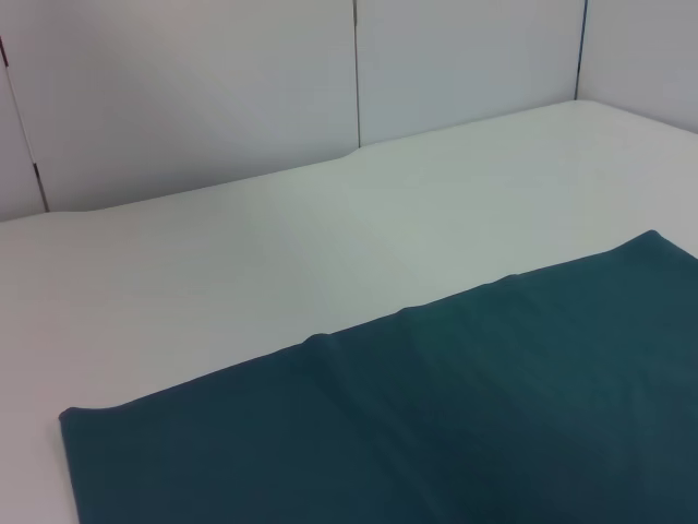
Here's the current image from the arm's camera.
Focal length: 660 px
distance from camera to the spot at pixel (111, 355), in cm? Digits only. 51.0
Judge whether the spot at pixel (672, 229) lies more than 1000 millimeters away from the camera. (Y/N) N
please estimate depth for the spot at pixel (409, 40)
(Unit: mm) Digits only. 838
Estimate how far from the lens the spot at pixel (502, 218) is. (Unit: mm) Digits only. 676
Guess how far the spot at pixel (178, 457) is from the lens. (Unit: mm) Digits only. 408
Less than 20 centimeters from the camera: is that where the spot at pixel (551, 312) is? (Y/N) N
